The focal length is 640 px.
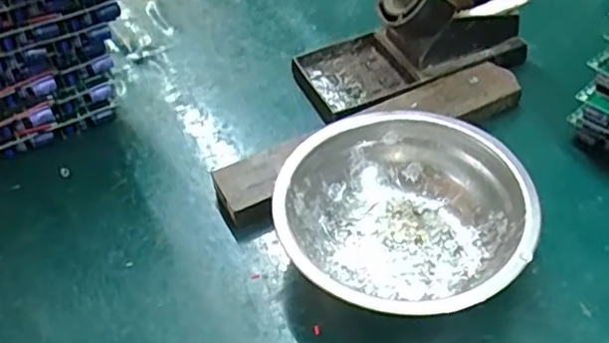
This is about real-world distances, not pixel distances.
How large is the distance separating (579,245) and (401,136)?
111 millimetres

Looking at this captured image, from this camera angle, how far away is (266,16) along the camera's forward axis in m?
0.506

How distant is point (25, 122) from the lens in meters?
0.402

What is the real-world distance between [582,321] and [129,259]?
0.236 meters

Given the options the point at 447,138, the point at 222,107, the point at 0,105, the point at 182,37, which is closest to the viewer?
the point at 447,138

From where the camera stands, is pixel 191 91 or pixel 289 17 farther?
pixel 289 17

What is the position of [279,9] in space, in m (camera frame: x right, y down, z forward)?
(-0.020, -0.130, 0.513)

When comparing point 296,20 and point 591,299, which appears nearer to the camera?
point 591,299

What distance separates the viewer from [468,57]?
0.425m

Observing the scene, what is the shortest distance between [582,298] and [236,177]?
195 millimetres

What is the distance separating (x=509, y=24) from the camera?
431mm

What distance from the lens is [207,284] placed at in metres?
0.337

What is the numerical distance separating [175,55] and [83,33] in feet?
0.315

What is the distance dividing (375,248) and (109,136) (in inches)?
7.77

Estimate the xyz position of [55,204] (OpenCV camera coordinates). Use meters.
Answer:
(-0.147, 0.020, 0.376)

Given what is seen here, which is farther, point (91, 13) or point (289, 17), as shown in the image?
point (289, 17)

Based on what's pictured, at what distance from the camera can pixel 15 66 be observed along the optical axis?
38.2cm

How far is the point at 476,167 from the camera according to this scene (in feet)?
1.133

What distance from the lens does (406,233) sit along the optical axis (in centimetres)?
35.0

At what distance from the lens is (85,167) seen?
0.402m

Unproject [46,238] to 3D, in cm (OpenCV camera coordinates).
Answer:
(-14.7, 3.8, 36.1)

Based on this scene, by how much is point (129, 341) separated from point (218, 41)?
25.0 cm

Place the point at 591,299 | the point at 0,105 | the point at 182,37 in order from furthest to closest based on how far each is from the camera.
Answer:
the point at 182,37
the point at 0,105
the point at 591,299
